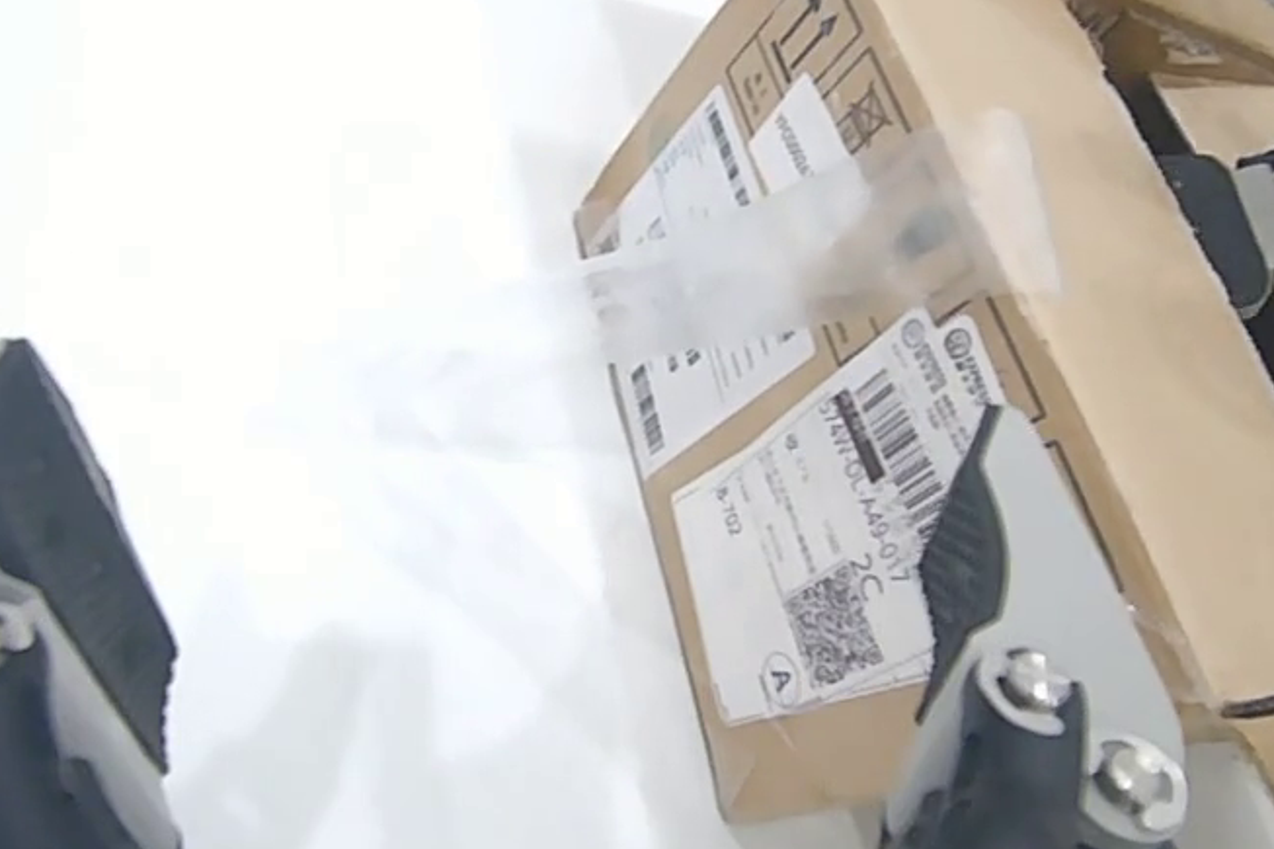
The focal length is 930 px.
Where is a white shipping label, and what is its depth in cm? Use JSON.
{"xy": [800, 539], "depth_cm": 25.5}
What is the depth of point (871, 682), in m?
0.229
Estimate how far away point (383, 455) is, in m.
0.301
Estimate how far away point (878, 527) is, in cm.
22.9
